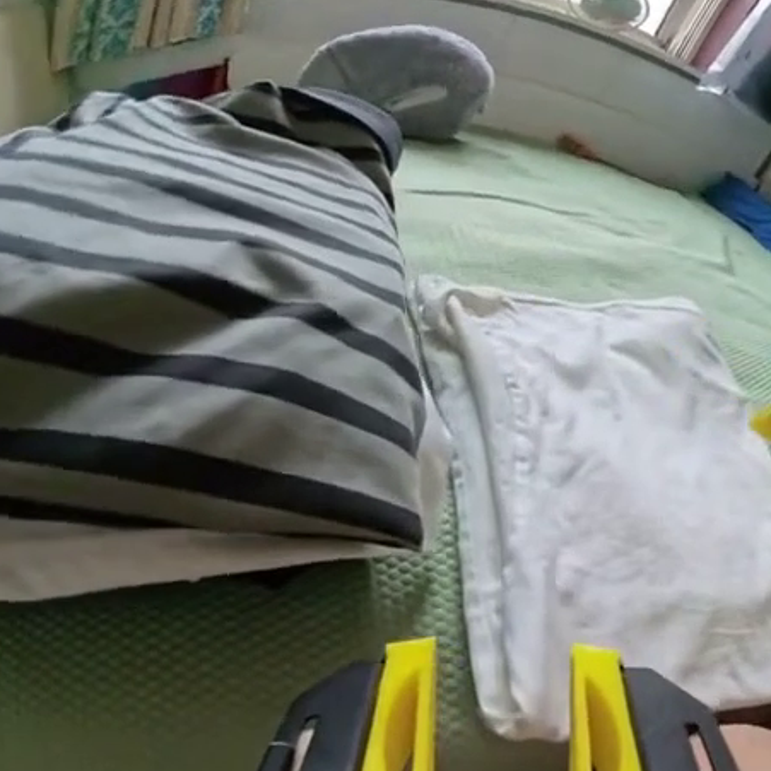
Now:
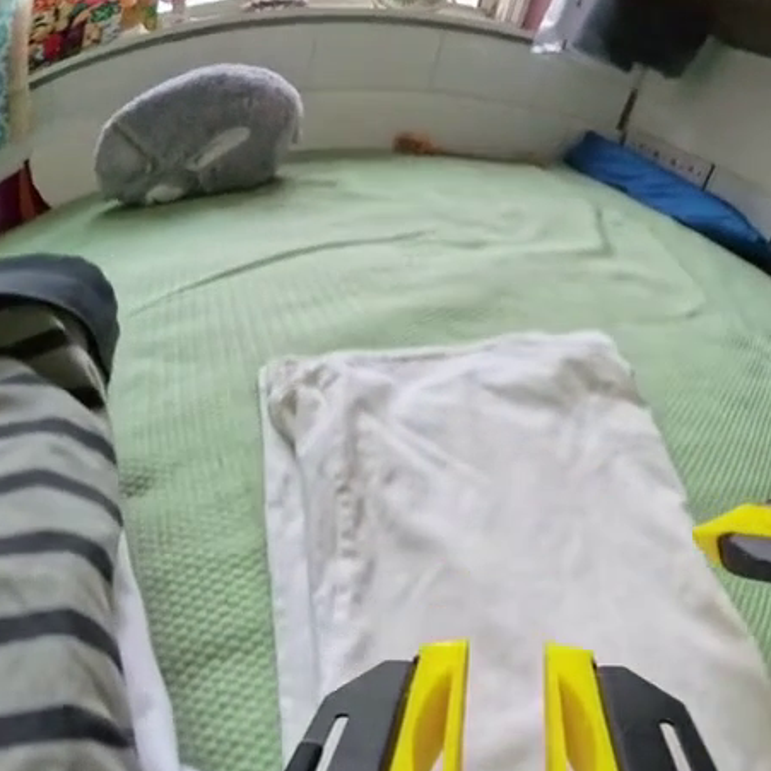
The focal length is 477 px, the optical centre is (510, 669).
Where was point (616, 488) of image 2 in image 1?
[718, 405]
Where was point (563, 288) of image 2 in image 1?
[691, 282]
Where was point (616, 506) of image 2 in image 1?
[717, 415]
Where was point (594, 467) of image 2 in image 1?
[703, 388]
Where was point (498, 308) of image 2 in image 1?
[641, 279]
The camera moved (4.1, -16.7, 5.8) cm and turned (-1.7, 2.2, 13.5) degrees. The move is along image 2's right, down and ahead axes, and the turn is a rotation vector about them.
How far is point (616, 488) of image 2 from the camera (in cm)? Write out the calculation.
In image 1: (718, 405)
Lens distortion: too large to triangulate
Estimated depth ≈ 33.0 cm
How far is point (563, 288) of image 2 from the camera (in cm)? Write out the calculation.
In image 1: (691, 282)
Lens distortion: too large to triangulate
Estimated depth ≈ 47.0 cm
